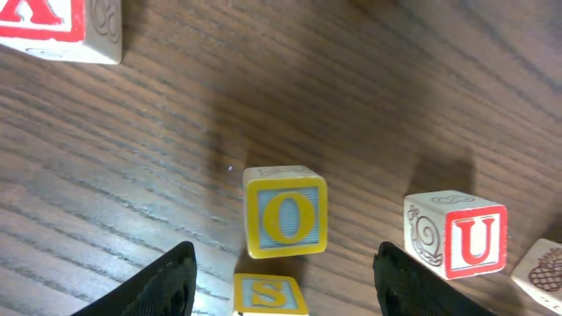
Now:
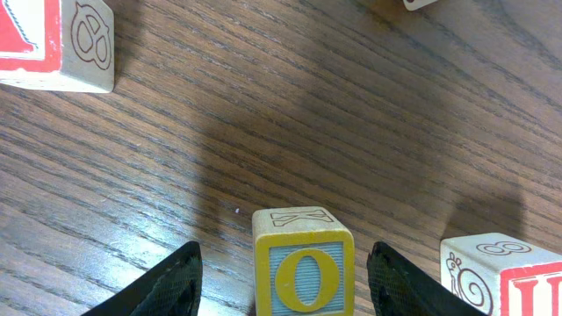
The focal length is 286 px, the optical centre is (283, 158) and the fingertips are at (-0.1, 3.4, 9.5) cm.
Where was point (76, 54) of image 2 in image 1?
[94, 28]
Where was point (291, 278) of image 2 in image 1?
[275, 216]
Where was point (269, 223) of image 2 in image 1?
[257, 174]
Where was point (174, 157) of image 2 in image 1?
[175, 121]
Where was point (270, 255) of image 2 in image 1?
[259, 197]
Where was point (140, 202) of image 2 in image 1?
[147, 160]
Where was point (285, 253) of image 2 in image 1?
[270, 196]
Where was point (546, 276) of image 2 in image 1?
[482, 218]
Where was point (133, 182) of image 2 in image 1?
[140, 143]
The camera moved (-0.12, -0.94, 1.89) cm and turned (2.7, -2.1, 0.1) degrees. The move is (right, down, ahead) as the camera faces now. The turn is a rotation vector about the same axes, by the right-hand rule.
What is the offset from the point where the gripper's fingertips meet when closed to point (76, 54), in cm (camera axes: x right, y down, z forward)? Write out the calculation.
In image 1: (94, 28)
Lens distortion: small
Without the rotation = (94, 28) rotated by (-2.7, 2.1, -0.1) degrees = (112, 47)
Parallax in x = 112 − 76 = 36 px
Pixels from centre = 112 − 283 = -171 px
Depth = (focal length × move right − pixels from centre × move ahead) ÷ parallax = (286 × (-0.12) − (-171) × 1.89) ÷ 36 = (-34.32 − (-323.19)) ÷ 36 = 288.87 ÷ 36 = 8.0 cm
Right of the camera = (x − centre x) × depth ÷ focal length = (76 − 283) × 8.0 ÷ 286 = -5.8 cm
Down from the camera = (y − centre y) × depth ÷ focal length = (54 − 158) × 8.0 ÷ 286 = -2.9 cm
From the fingertips = (right, down, depth) − fingertips = (-5.8, -2.9, 8.0) − (-0.1, 3.4, 9.5) = (-5.7, -6.3, -1.5) cm
Between the fingers? no
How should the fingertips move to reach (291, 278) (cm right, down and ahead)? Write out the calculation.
In image 1: (275, 216)
Lens distortion: small
Without the rotation = (275, 216) rotated by (-2.7, 2.1, -0.1) degrees = (286, 230)
Parallax in y = 230 − 278 = -48 px
Pixels from centre = 230 − 158 = 72 px
Depth = (focal length × move down − pixels from centre × move ahead) ÷ parallax = (286 × (-0.94) − 72 × 1.89) ÷ (-48) = (-268.84 − 136.08) ÷ (-48) = -404.92 ÷ (-48) = 8.4 cm
Right of the camera = (x − centre x) × depth ÷ focal length = (291 − 283) × 8.4 ÷ 286 = 0.2 cm
Down from the camera = (y − centre y) × depth ÷ focal length = (278 − 158) × 8.4 ÷ 286 = 3.5 cm
From the fingertips = (right, down, depth) − fingertips = (0.2, 3.5, 8.4) − (-0.1, 3.4, 9.5) = (0.3, 0.1, -1.1) cm
Between the fingers? yes
